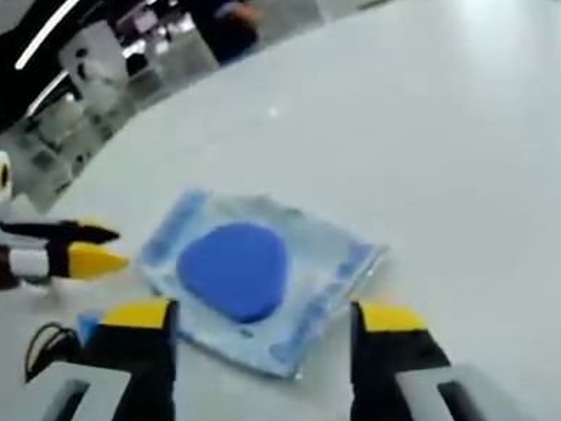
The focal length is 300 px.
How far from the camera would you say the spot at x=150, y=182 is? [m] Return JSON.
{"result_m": 0.472}

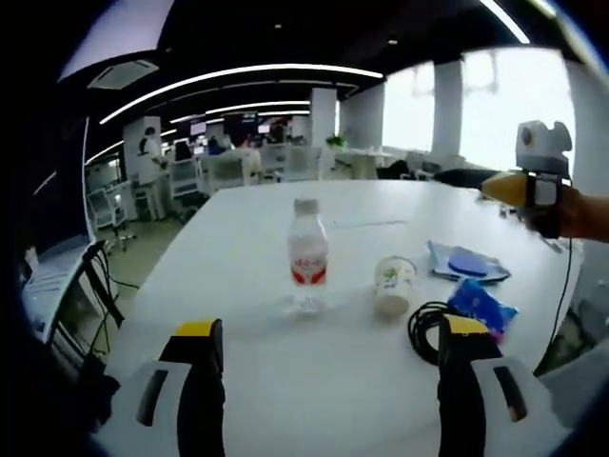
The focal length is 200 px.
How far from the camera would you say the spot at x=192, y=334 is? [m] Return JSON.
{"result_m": 0.076}

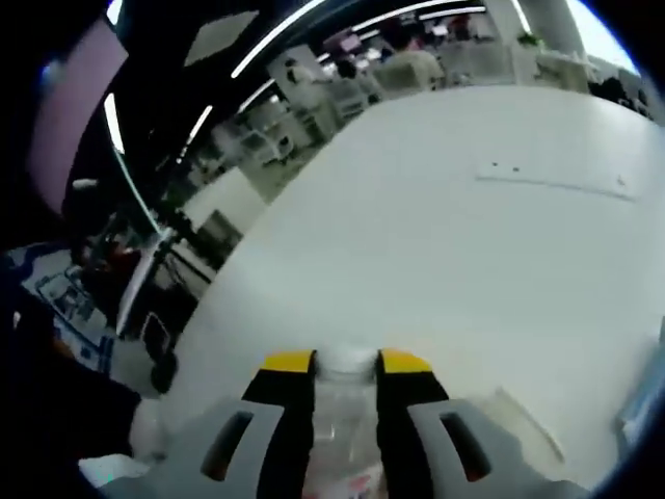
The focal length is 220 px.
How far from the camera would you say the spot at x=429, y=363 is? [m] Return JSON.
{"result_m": 0.154}

